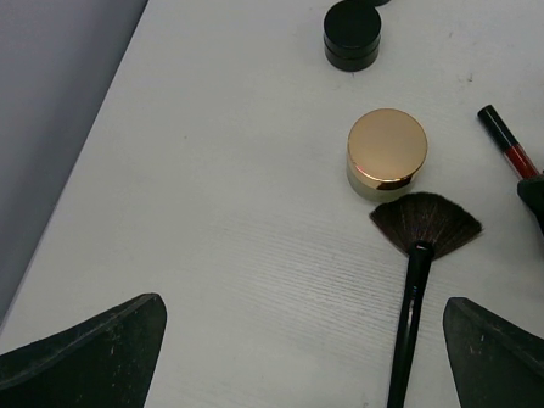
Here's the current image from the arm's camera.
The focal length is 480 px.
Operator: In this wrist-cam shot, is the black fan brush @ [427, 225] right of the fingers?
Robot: yep
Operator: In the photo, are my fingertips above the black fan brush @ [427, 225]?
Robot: nope
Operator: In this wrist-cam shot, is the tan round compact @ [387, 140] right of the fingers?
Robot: yep
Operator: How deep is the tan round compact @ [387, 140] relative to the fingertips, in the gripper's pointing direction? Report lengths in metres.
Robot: 0.183 metres
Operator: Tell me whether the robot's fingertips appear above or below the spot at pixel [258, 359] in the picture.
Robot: above
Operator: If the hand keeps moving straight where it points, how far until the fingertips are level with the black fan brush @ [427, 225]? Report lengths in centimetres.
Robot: 15.3 centimetres
